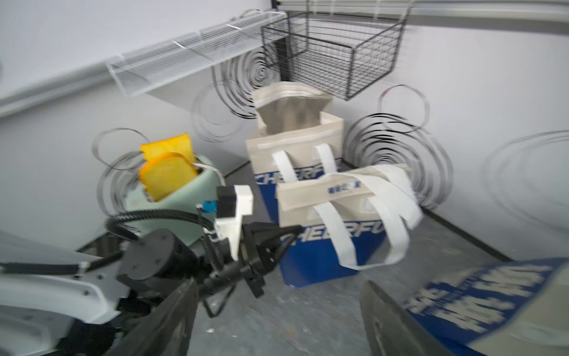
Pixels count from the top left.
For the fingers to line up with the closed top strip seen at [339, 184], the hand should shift 0.08 m right.
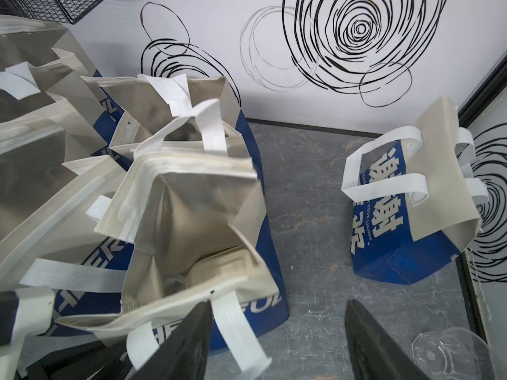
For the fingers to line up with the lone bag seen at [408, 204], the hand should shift 0.18 m right.
